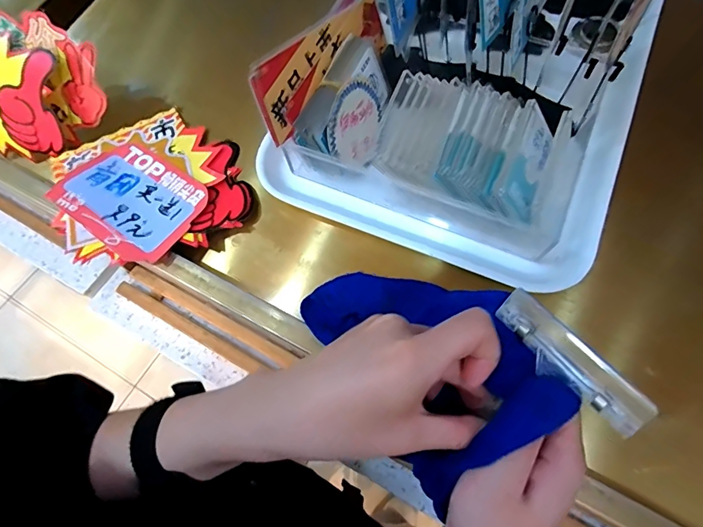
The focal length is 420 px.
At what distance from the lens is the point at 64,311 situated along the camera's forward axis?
1571 mm

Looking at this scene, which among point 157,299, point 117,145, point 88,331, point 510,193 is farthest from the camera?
point 88,331

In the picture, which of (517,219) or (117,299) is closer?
(517,219)

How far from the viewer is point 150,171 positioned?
0.40 meters

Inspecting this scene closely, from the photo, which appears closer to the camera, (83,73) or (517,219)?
(517,219)

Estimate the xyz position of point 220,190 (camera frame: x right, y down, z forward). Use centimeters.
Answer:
(-12.1, -6.7, 39.0)

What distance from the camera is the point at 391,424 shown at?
20.1cm

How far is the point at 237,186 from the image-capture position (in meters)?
0.40

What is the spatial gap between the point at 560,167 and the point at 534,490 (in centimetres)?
23.4

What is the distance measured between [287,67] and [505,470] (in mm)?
307

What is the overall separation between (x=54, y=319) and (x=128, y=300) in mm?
1099

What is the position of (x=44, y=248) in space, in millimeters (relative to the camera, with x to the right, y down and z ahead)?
(-575, -28, 795)

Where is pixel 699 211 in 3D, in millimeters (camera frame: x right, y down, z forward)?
(493, -74, 600)

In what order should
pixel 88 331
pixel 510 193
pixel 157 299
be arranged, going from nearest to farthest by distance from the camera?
pixel 510 193, pixel 157 299, pixel 88 331

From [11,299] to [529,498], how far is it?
1.83 meters

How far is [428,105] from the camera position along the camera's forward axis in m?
0.34

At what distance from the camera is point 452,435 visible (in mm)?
214

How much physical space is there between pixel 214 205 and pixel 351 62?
17.1 centimetres

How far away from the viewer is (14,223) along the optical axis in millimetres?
821

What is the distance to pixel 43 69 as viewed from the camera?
38.5cm

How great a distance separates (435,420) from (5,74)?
1.565ft

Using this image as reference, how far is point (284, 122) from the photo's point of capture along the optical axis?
0.34 metres

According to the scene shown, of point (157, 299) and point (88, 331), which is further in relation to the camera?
point (88, 331)
